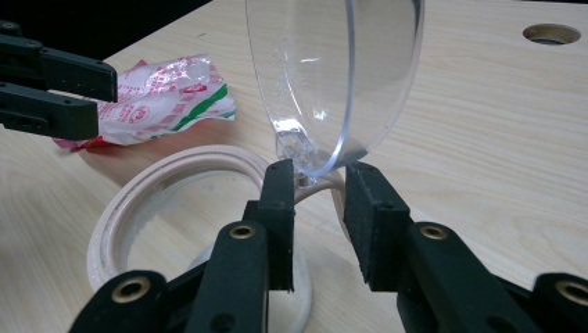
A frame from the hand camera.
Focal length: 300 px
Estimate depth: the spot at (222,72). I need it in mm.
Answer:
385 mm.
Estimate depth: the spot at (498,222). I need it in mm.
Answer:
190 mm.
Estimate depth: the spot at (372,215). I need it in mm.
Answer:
76 mm.
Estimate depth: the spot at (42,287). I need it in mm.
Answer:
215 mm.
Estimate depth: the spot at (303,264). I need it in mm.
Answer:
193 mm.
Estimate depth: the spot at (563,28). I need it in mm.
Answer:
328 mm.
